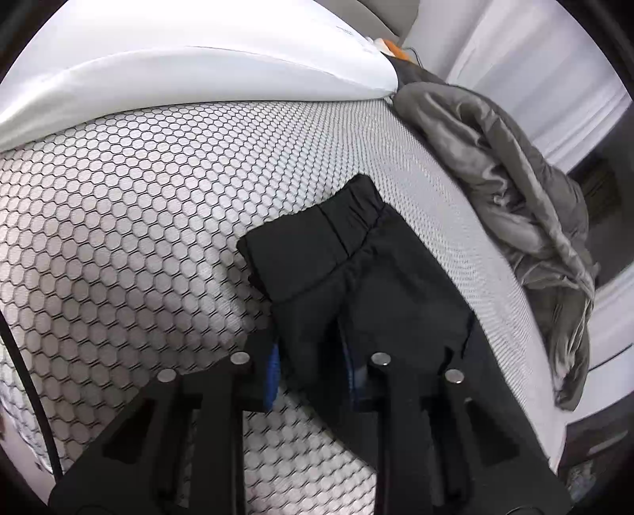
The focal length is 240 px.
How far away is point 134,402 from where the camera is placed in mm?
47

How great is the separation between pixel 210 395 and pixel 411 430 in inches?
2.14

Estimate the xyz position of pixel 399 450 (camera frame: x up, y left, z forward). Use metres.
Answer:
(-0.045, -0.020, 0.040)

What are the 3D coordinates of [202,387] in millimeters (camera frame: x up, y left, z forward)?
(-40, 33, 59)

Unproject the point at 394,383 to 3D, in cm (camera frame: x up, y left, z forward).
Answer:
(-3.8, -2.4, 6.2)

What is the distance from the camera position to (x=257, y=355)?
7.6 cm

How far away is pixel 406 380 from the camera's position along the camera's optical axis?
0.063 m

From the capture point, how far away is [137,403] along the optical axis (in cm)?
4.6

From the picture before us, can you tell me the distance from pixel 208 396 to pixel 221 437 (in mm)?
15

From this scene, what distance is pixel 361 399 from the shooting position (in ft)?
0.201

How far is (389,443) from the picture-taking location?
1.65 inches

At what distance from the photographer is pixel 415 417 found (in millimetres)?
49

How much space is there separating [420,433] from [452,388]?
0.020 metres

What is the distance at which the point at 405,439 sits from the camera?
1.68 inches

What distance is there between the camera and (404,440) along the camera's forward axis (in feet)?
0.139
